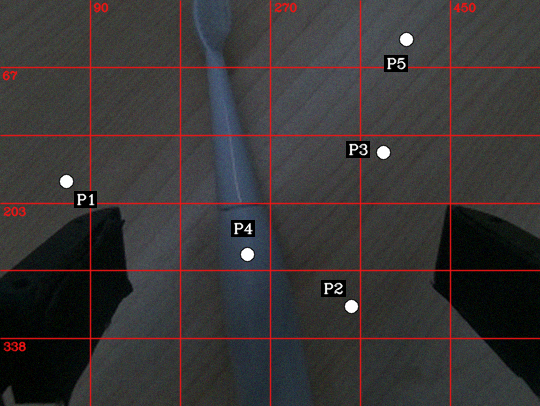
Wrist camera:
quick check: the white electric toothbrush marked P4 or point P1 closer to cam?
The white electric toothbrush marked P4.
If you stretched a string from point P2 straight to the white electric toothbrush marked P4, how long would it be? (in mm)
Around 47 mm.
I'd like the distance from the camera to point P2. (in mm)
Around 138 mm.
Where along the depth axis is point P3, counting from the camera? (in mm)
Around 141 mm.
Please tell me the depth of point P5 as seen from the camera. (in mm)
Around 144 mm.
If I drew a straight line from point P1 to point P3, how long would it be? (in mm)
Around 126 mm.
